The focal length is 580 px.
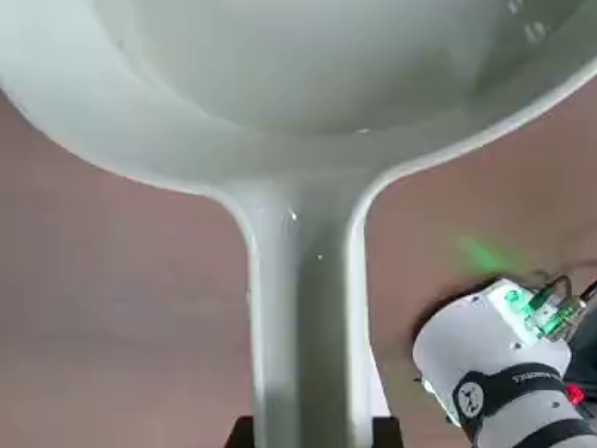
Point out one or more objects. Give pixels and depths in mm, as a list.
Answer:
- dustpan (324, 14): 197 mm

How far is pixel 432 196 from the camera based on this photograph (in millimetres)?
582

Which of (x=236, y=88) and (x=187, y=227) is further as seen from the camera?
(x=187, y=227)

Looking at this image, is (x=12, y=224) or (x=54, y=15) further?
(x=12, y=224)

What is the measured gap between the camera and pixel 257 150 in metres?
0.180

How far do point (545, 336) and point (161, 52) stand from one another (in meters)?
0.596

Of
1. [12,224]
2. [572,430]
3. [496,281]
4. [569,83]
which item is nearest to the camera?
[569,83]

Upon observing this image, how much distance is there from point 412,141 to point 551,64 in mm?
45

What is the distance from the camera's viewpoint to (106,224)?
0.512m

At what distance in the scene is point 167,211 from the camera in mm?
520

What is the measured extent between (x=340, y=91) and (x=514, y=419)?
1.564ft

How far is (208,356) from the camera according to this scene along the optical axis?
2.076 ft

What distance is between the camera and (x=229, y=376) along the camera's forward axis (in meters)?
0.658

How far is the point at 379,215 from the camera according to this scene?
57.9cm

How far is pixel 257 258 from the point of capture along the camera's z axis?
0.141 metres

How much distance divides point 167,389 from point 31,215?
0.254 meters

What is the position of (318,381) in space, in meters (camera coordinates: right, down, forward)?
(0.005, 0.037, 0.135)

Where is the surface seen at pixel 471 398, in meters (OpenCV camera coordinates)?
(0.185, 0.187, 0.595)
